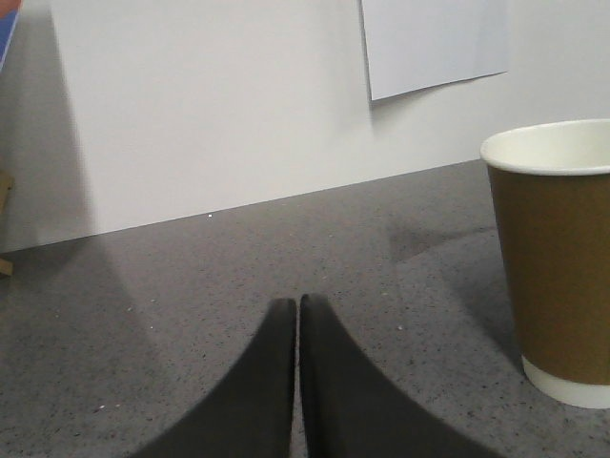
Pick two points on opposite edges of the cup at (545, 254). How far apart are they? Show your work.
True size ≈ 14.4 cm
Edges: (545, 124), (545, 393)
Size in pixels = 393 − 124 = 269 px
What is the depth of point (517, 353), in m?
0.278
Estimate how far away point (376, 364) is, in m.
0.290
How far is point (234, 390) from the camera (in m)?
0.076
